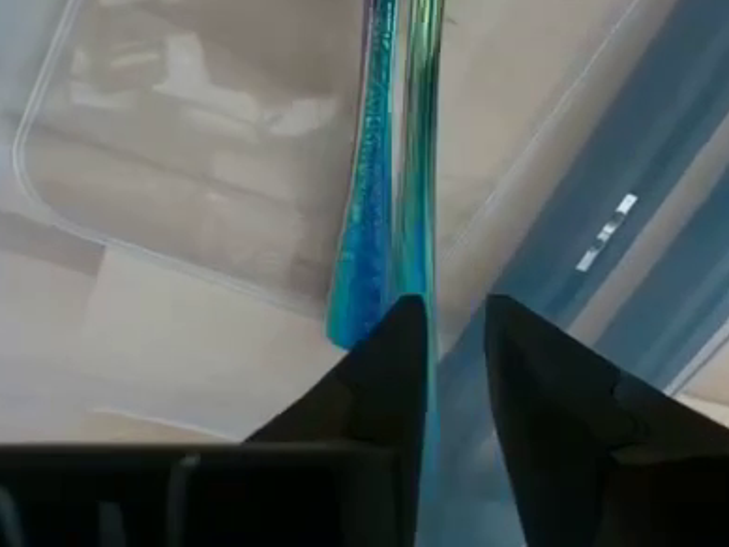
[request] How far left or right should I steer the arm to line up with the teal-blue iridescent utensil at column 375, row 147?
[reply] Left: 19mm
[request] How far is the teal-blue iridescent utensil at column 375, row 147 beyond where the jaws currently end, along the gripper axis?
[reply] Approximately 58mm
[request] Looking at the wrist feed, should the fingers be moved up or down to point at the teal-blue iridescent utensil at column 375, row 147?
[reply] Up
